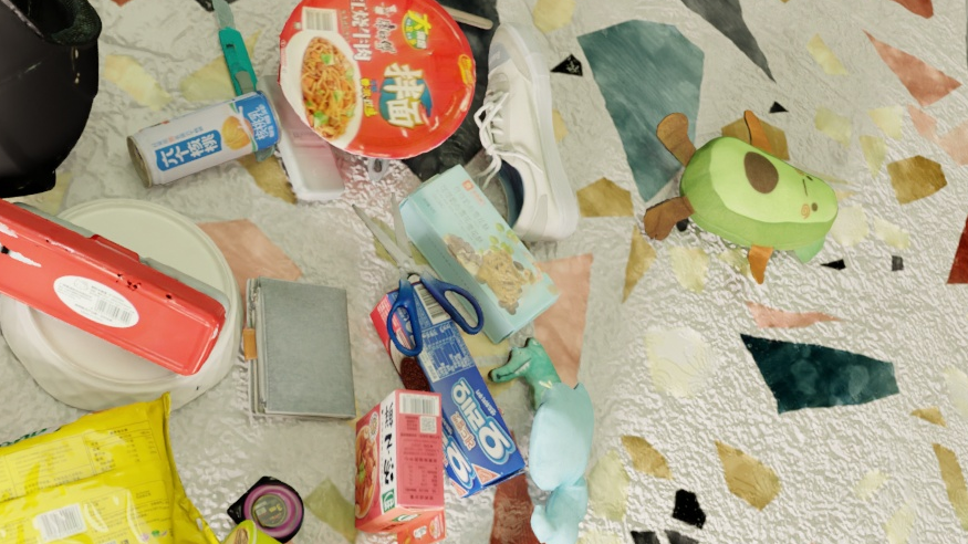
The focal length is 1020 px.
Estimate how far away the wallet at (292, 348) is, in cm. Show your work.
Edge pixels: (298, 282), (298, 417)
Real size ≈ 12.4 cm
Size in the image = 417 − 282 = 135 px
Distance = focal length × real size ÷ size in the image = 1020 × 12.4 ÷ 135 = 93.7 cm
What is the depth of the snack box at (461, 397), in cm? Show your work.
Edge pixels: (407, 278), (505, 480)
Real size ≈ 21.4 cm
Size in the image = √((505 − 407)² + (480 − 278)²) = 225 px
Distance = focal length × real size ÷ size in the image = 1020 × 21.4 ÷ 225 = 97.0 cm
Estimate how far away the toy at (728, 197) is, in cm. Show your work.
Edge pixels: (644, 211), (838, 211)
Real size ≈ 22.4 cm
Size in the image = 838 − 644 = 194 px
Distance = focal length × real size ÷ size in the image = 1020 × 22.4 ÷ 194 = 117.8 cm
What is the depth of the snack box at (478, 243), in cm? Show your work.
Edge pixels: (420, 184), (530, 323)
Real size ≈ 17.9 cm
Size in the image = √((530 − 420)² + (323 − 184)²) = 177 px
Distance = focal length × real size ÷ size in the image = 1020 × 17.9 ÷ 177 = 103.2 cm
